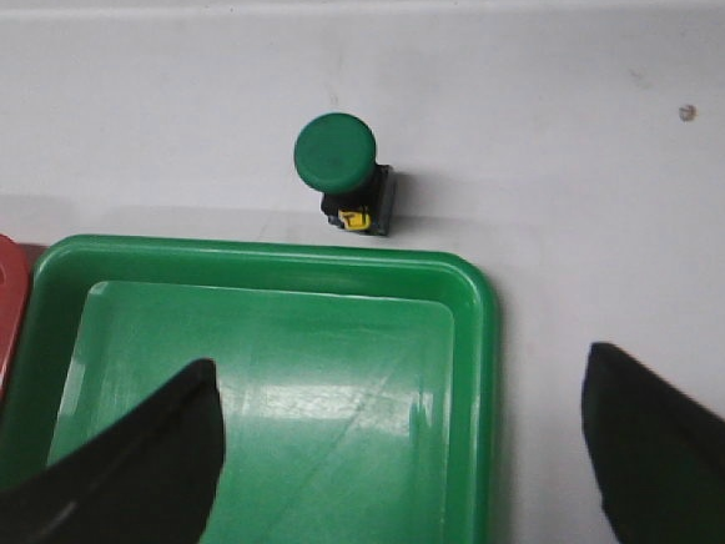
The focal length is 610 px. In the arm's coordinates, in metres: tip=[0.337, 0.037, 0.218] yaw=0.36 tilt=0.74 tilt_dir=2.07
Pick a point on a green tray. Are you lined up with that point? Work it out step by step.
Green tray: at (353, 353)
Where the gripper would land, going straight down: (462, 439)
Gap right in the image ≈ -0.056 m
Gap up in the image ≈ 0.045 m
Image right, in the arm's axes = (cos(yaw), sin(yaw)) = (cos(0.36), sin(0.36)) = (0.936, 0.352)
Image up, in the arm's axes = (-sin(yaw), cos(yaw)) = (-0.352, 0.936)
Move = gap right * image right + gap up * image up = -0.056 * (0.936, 0.352) + 0.045 * (-0.352, 0.936) = (-0.068, 0.022) m
New position = tip + move = (0.337, 0.037) + (-0.068, 0.022) = (0.269, 0.059) m
Distance to move = sqrt((-0.068)^2 + 0.022^2) = 0.071 m
Lined up (within 0.02 m)? 0.071 >= 0.02, so no
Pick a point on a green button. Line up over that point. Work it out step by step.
Green button: at (337, 147)
Where the gripper would land, going straight down: (462, 439)
Gap right in the image ≈ -0.046 m
Gap up in the image ≈ 0.123 m
Image right, in the arm's axes = (cos(yaw), sin(yaw)) = (cos(0.36), sin(0.36)) = (0.936, 0.352)
Image up, in the arm's axes = (-sin(yaw), cos(yaw)) = (-0.352, 0.936)
Move = gap right * image right + gap up * image up = -0.046 * (0.936, 0.352) + 0.123 * (-0.352, 0.936) = (-0.086, 0.099) m
New position = tip + move = (0.337, 0.037) + (-0.086, 0.099) = (0.251, 0.136) m
Distance to move = sqrt((-0.086)^2 + 0.099^2) = 0.131 m
Already lined up (within 0.02 m)? 0.131 >= 0.02, so no
